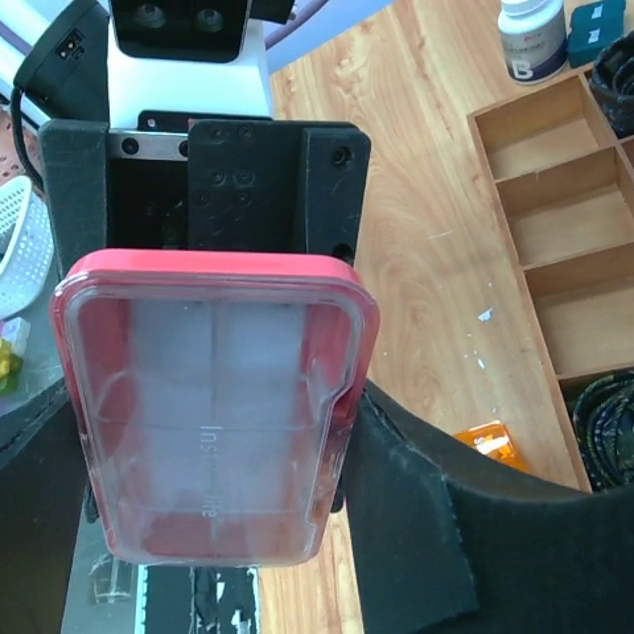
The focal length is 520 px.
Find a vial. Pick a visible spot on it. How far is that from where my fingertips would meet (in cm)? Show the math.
Where the fingertips would meet: at (219, 381), depth ≈ 14.9 cm
Vial: at (531, 25), depth ≈ 43.8 cm
Ahead = object depth - fingertip depth = 43.8 - 14.9 = 28.9 cm
Right of the fingertips ≈ 25.6 cm
Down from the fingertips ≈ -26.7 cm
Distance = sqrt(ahead^2 + right^2 + down^2) = sqrt(28.9^2 + 25.6^2 + (-26.7)^2) = 46.9 cm
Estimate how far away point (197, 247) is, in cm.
18.7
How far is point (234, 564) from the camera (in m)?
0.157
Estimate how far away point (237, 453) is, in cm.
13.3
